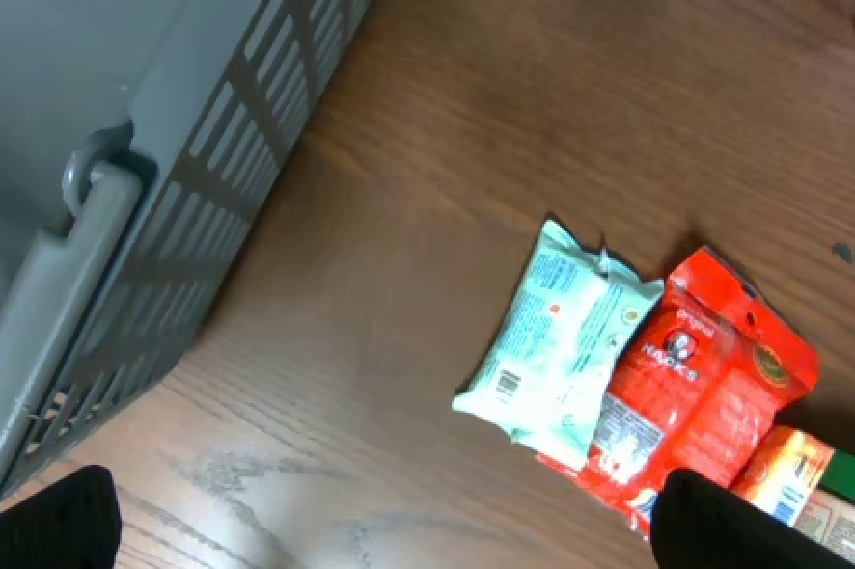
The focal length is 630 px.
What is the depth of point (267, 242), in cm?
41.0
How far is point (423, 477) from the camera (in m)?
0.404
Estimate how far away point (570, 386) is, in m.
0.374
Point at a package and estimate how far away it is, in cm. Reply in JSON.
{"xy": [583, 299], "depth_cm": 37.9}
